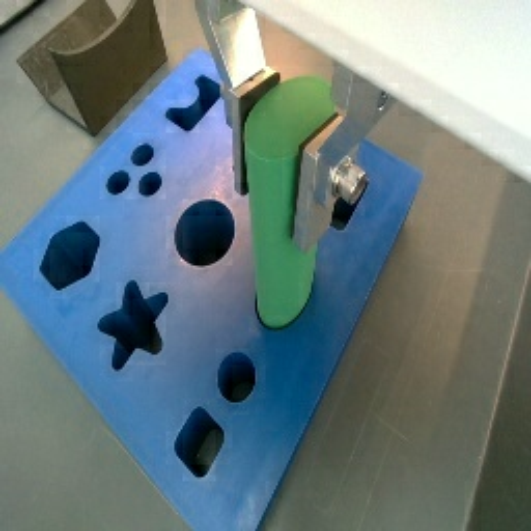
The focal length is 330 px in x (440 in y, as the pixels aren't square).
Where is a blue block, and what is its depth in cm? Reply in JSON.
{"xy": [220, 461], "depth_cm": 17.1}
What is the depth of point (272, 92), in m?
0.135
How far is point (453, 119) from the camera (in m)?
0.067
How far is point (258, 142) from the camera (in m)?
0.123
